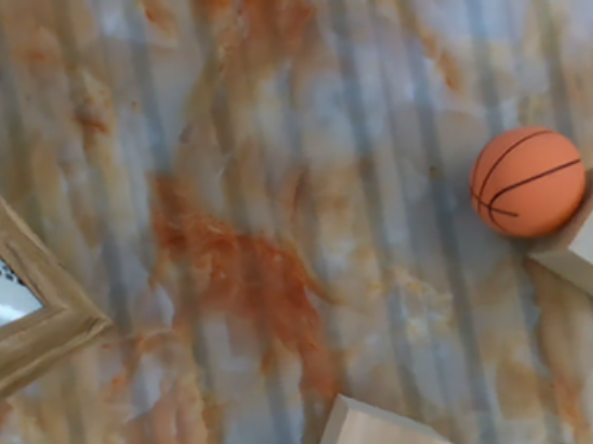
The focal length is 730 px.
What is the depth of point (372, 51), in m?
0.440
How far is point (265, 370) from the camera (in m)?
0.443
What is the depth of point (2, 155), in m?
0.439
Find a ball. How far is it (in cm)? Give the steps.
Pixel: (528, 169)
Endpoints: (470, 182), (585, 182)
Span in the image = 585 - 470 = 115 px
Real span ≈ 5.9 cm
Distance = focal length × real span / span in the image = 730 × 5.9 / 115 = 37.5 cm
